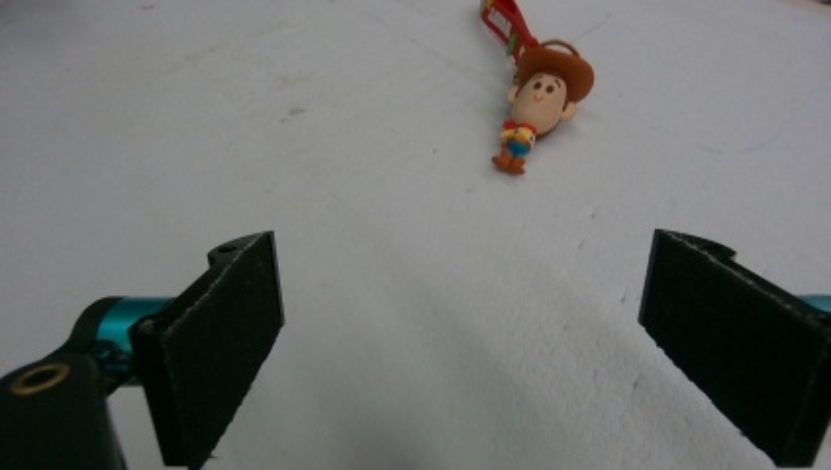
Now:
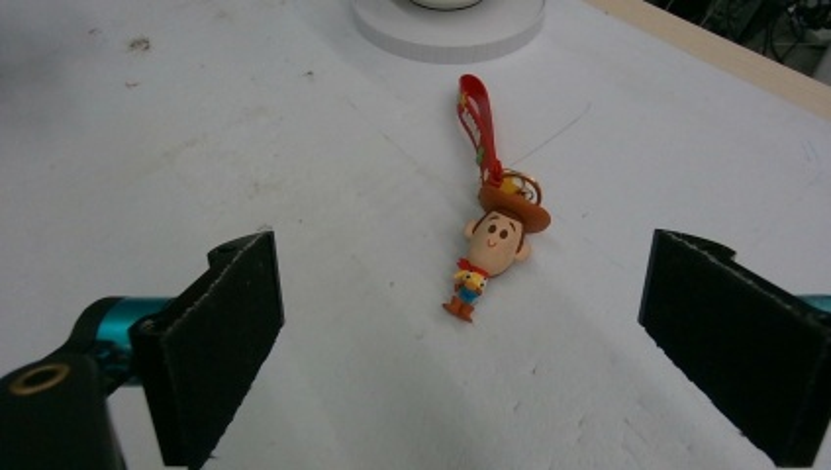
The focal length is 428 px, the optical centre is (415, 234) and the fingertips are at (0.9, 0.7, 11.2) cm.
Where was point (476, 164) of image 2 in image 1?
[507, 55]
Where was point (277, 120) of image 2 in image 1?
[300, 30]
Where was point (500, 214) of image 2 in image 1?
[545, 74]
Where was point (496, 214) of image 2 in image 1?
[540, 74]
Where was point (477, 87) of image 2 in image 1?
out of view
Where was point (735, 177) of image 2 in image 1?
[762, 65]
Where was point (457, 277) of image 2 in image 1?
[504, 135]
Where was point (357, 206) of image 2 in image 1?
[390, 92]
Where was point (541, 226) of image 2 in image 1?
[585, 88]
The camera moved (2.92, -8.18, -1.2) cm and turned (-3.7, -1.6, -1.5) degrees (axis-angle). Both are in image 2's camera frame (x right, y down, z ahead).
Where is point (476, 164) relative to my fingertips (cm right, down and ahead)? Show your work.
Same point in image 1: (507, 55)
Lens distortion: small
Corrected for the turn = (507, 55) rotated by (3.7, 1.6, 1.5) degrees = (528, 23)
Shift in y = 23 − 164 = -141 px
Pixels from centre = 23 − 234 = -211 px
Depth = (focal length × move down − pixels from centre × move ahead) ÷ shift = (428 × (-8.18) − (-211) × (-1.2)) ÷ (-141) = (-3501.04 − 253.2) ÷ (-141) = -3754.24 ÷ (-141) = 26.6 cm
Right of the camera = (x − centre x) × depth ÷ focal length = (476 − 415) × 26.6 ÷ 428 = 3.8 cm
Down from the camera = (y − centre y) × depth ÷ focal length = (164 − 234) × 26.6 ÷ 428 = -4.4 cm
From the fingertips = (right, down, depth) − fingertips = (3.8, -4.4, 26.6) − (0.9, 0.7, 11.2) = (2.9, -5.1, 15.4) cm
Between the fingers? no
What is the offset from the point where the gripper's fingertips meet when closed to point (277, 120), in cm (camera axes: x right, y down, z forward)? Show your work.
Same point in image 1: (300, 30)
Lens distortion: small
Corrected for the turn = (300, 30) rotated by (3.7, 1.6, 1.5) degrees = (315, -6)
Shift in y = -6 − 120 = -126 px
Pixels from centre = -6 − 234 = -240 px
Depth = (focal length × move down − pixels from centre × move ahead) ÷ shift = (428 × (-8.18) − (-240) × (-1.2)) ÷ (-126) = (-3501.04 − 288) ÷ (-126) = -3789.04 ÷ (-126) = 30.1 cm
Right of the camera = (x − centre x) × depth ÷ focal length = (277 − 415) × 30.1 ÷ 428 = -9.7 cm
Down from the camera = (y − centre y) × depth ÷ focal length = (120 − 234) × 30.1 ÷ 428 = -8.0 cm
From the fingertips = (right, down, depth) − fingertips = (-9.7, -8.0, 30.1) − (0.9, 0.7, 11.2) = (-10.6, -8.7, 18.9) cm
Between the fingers? no
